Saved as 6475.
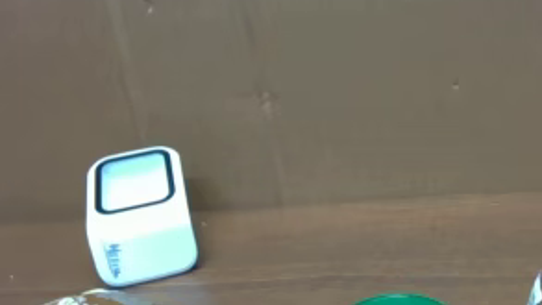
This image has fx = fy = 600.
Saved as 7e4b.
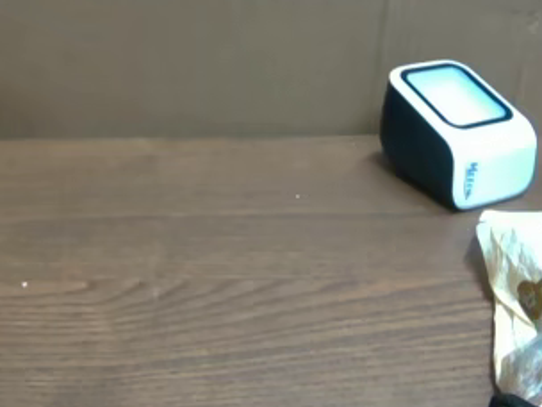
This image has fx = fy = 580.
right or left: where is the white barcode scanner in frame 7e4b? right
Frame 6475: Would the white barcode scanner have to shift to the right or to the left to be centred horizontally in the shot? right
